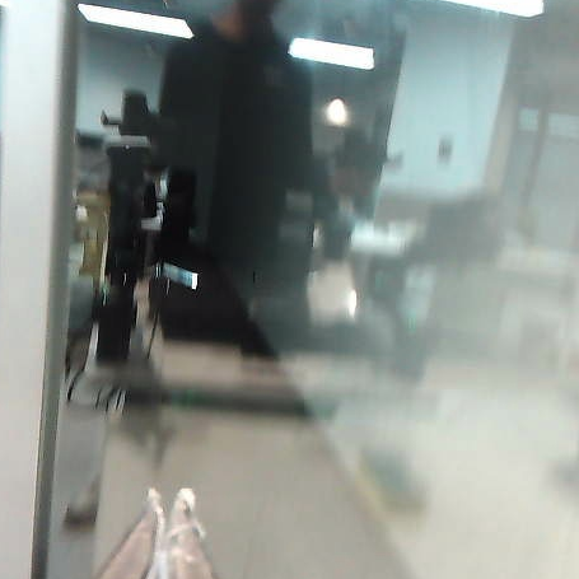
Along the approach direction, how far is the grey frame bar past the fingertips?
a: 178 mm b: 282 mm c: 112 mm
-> b: 282 mm
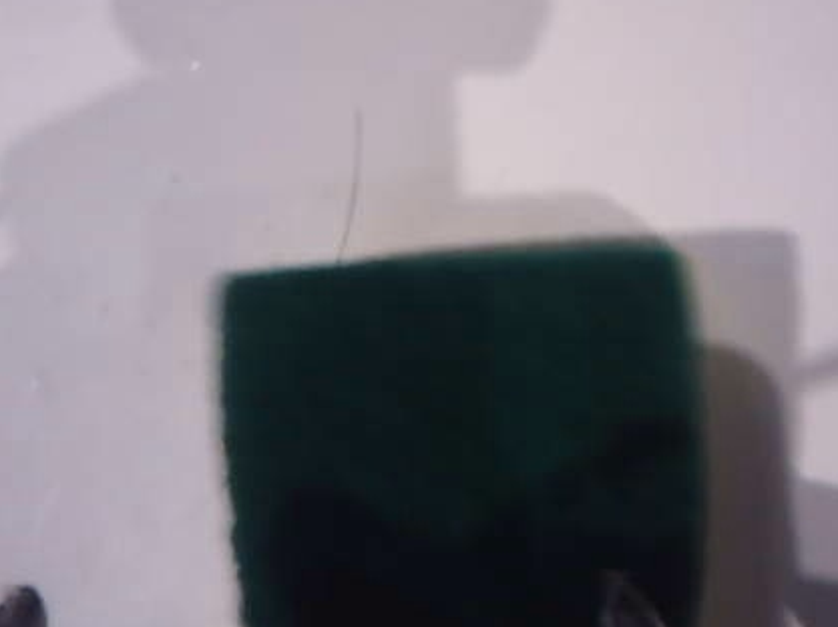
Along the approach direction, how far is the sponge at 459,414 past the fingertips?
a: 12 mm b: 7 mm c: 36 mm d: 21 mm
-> c: 36 mm
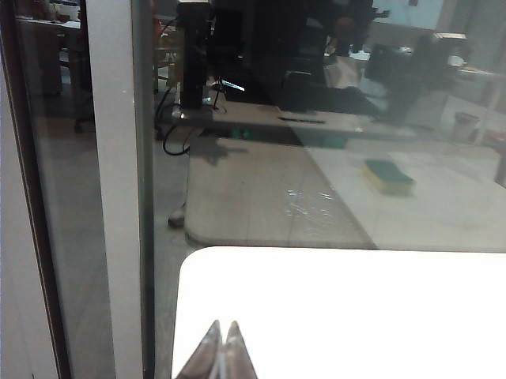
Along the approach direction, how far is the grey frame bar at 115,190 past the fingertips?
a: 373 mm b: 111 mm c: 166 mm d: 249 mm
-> d: 249 mm
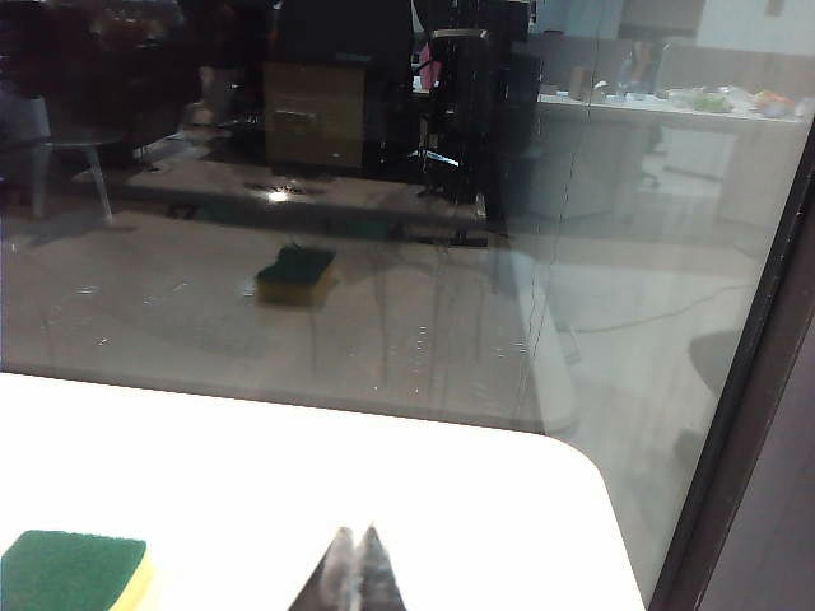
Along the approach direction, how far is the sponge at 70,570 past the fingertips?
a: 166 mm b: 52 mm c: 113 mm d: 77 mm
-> c: 113 mm
